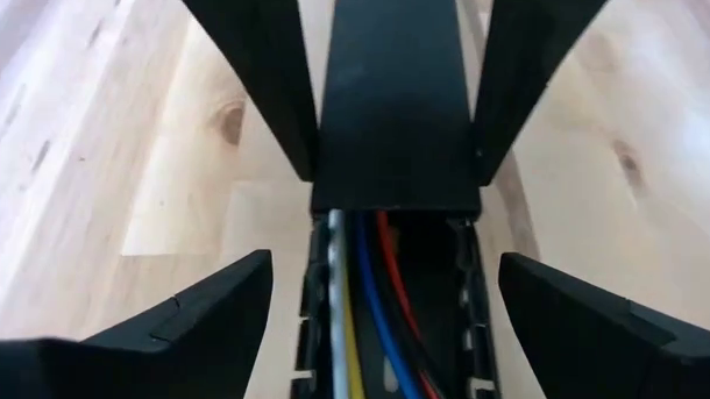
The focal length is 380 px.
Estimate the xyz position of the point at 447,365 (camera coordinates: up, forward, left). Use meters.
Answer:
(-0.050, 0.112, -0.028)

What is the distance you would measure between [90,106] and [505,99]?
21.3 cm

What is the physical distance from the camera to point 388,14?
143 millimetres

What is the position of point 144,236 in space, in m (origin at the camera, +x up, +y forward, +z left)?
(-0.016, 0.164, 0.092)

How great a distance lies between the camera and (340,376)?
10.0 centimetres

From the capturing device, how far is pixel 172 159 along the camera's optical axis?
0.183m

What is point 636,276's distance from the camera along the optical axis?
14.4 centimetres

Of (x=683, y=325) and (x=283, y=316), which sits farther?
(x=283, y=316)

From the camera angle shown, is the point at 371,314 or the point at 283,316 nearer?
the point at 371,314

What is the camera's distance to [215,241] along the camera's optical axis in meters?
0.161

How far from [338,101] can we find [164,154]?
0.348ft

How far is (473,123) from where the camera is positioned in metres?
0.115

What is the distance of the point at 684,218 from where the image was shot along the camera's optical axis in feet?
0.505

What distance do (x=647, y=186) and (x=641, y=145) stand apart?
0.073ft

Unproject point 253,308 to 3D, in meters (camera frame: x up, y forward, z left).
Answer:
(-0.026, 0.089, 0.024)

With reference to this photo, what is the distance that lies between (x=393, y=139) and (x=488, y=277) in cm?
7.0

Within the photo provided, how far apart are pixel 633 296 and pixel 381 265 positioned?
0.101 m

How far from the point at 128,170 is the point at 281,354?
11.7 centimetres

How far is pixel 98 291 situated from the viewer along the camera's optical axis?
153 millimetres

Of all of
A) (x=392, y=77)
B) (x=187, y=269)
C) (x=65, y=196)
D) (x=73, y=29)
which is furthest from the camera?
(x=73, y=29)

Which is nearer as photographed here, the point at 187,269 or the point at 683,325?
the point at 683,325

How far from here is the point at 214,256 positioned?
158 millimetres

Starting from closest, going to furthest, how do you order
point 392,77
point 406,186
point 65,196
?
point 406,186
point 392,77
point 65,196
